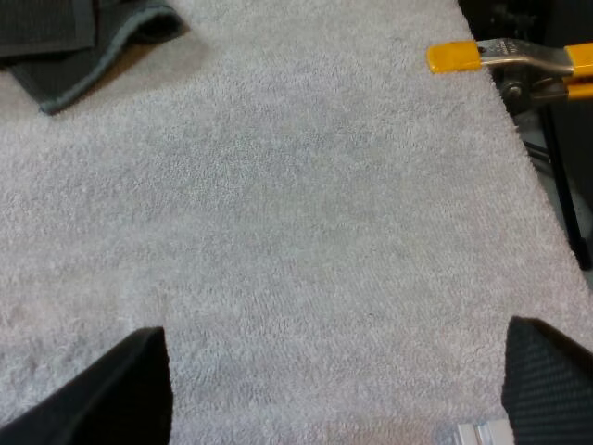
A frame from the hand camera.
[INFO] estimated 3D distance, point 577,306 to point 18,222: 30.8 cm.
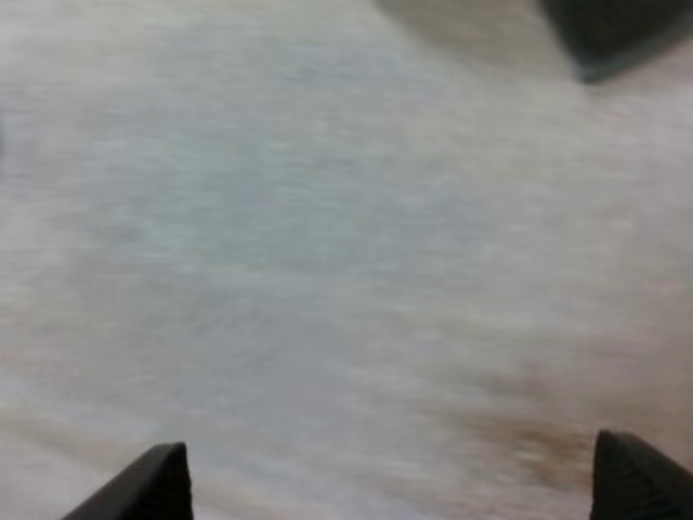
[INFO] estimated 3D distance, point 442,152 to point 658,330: 12.9 cm.
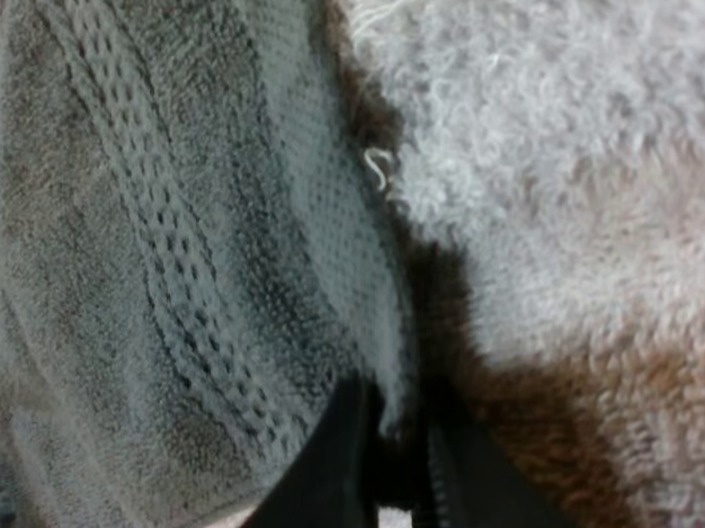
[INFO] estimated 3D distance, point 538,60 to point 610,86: 1.1 cm.
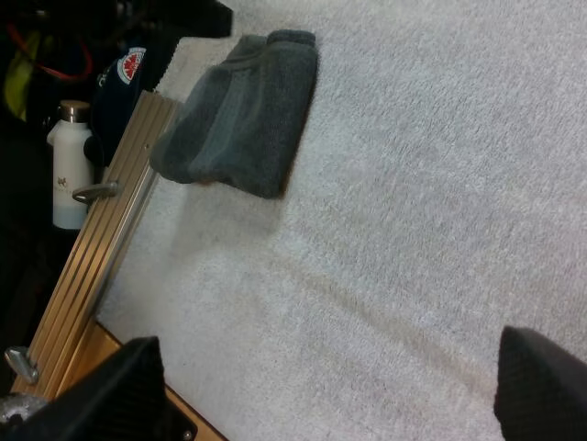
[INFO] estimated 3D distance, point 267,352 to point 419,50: 30.4 cm.
